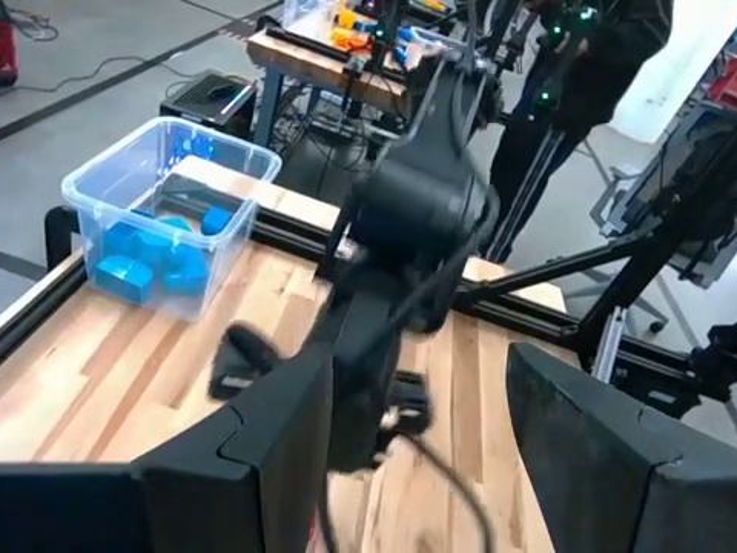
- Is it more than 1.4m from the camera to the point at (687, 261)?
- yes
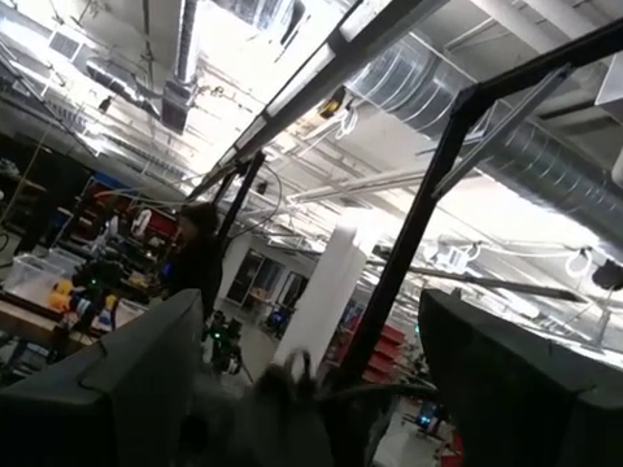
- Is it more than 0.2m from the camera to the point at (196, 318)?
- no
